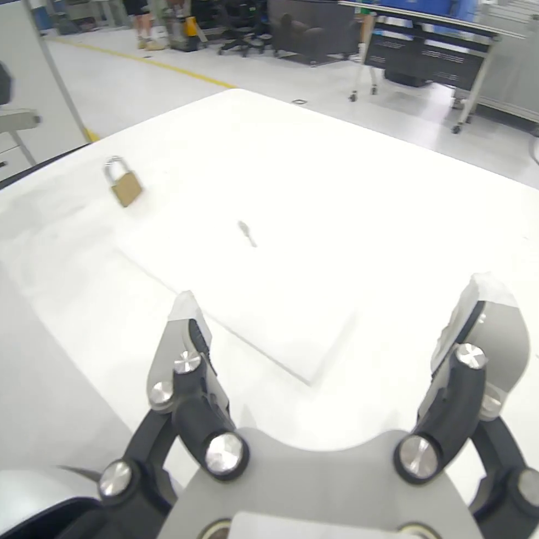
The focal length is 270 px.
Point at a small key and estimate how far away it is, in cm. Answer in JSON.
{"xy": [243, 226], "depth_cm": 34.0}
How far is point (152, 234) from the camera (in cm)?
33.2
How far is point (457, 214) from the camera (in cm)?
36.1
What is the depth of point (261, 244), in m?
0.322
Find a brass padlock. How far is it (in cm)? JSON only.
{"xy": [126, 187], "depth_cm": 36.5}
